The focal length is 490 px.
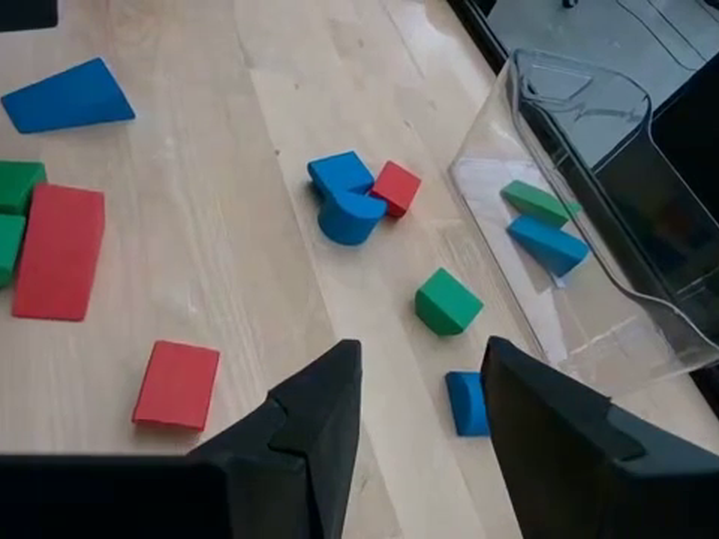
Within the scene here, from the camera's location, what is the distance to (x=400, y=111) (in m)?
0.442

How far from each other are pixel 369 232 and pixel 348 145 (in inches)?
3.82

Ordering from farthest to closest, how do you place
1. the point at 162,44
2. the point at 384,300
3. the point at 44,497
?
the point at 162,44, the point at 384,300, the point at 44,497

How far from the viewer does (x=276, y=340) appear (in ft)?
0.891

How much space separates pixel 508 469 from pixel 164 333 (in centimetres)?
20.6

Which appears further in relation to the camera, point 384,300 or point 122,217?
point 384,300

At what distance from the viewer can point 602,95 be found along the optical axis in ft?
1.397

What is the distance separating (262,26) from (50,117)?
0.707 ft

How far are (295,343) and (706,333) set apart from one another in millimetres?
345

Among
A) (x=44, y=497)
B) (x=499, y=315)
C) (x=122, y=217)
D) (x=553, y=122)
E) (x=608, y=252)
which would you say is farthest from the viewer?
(x=553, y=122)

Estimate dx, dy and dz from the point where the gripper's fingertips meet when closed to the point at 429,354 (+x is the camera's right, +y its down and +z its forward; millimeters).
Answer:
(28, 34, 196)

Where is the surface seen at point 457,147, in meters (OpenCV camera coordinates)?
(0.091, -0.112, 0.445)

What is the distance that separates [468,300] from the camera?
1.028 feet

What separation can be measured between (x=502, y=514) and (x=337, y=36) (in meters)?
0.430

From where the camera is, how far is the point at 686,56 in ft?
11.645

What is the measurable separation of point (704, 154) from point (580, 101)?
3.594 feet

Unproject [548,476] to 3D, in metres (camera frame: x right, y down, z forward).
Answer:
(0.029, 0.032, 0.073)

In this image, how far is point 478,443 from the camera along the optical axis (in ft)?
0.924

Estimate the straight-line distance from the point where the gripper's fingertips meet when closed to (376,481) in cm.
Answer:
16.6

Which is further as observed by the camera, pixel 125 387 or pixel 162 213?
pixel 162 213

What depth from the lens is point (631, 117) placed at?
16.57 inches

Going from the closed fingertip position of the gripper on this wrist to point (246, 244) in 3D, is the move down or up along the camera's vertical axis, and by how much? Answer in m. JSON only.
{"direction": "up", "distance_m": 0.034}

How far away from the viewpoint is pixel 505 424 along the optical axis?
0.292ft

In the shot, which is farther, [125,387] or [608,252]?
[608,252]

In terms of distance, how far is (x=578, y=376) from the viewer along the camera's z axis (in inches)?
13.27

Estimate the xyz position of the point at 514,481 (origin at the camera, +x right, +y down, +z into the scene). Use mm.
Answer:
(28, 38, 86)

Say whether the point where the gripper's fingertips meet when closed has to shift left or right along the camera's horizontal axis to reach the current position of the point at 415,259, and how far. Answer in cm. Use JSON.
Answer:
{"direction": "right", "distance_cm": 2.5}
